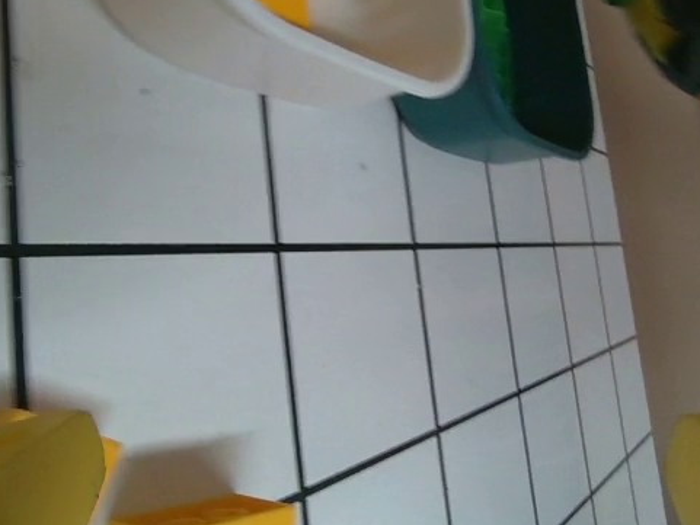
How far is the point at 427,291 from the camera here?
321mm

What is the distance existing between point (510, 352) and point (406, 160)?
6.02 inches

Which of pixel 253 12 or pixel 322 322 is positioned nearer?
pixel 253 12

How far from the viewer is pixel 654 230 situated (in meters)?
0.641

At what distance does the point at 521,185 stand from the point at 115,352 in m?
0.334

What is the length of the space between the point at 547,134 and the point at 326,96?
20.7cm

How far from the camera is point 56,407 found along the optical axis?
0.564 feet

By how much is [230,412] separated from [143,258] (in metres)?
0.065

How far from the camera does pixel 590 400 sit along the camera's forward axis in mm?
479

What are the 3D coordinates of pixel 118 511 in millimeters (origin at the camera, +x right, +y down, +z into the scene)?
(-70, 76, 182)

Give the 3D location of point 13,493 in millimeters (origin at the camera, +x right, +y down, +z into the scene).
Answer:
(-43, 30, 77)

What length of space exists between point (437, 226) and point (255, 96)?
0.140 m

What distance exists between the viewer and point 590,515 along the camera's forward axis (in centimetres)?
44.8

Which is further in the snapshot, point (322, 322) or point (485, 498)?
point (485, 498)

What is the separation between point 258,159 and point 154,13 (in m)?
0.072

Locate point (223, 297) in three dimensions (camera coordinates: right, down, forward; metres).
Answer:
(-0.047, 0.013, 0.220)

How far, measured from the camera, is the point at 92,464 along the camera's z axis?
0.096 meters

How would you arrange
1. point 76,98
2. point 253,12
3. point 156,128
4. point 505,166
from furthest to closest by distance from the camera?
1. point 505,166
2. point 156,128
3. point 76,98
4. point 253,12

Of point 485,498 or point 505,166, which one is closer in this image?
point 485,498

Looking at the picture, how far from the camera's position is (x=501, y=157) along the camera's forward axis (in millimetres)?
357

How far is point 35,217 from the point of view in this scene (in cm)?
17.4

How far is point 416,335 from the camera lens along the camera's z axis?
1.012ft

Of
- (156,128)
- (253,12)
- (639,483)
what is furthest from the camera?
(639,483)
